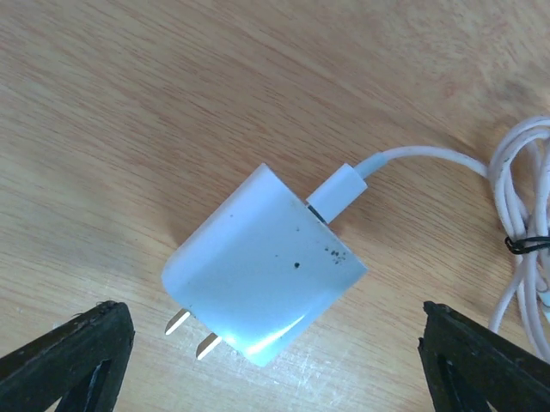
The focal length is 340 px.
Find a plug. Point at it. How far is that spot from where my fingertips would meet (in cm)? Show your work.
Where the fingertips would meet: pixel (274, 322), depth ≈ 9.5 cm
Plug: pixel (264, 266), depth ≈ 8.8 cm
Forward = object depth − fingertip depth = 8.8 − 9.5 = -0.7 cm
Right of the fingertips ≈ -0.3 cm
Down from the fingertips ≈ -1.7 cm
Distance = √(forward² + right² + down²) = √((-0.7)² + (-0.3)² + (-1.7)²) = 1.9 cm
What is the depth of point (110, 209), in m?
0.107
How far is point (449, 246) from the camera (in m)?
0.123
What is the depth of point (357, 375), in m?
0.131
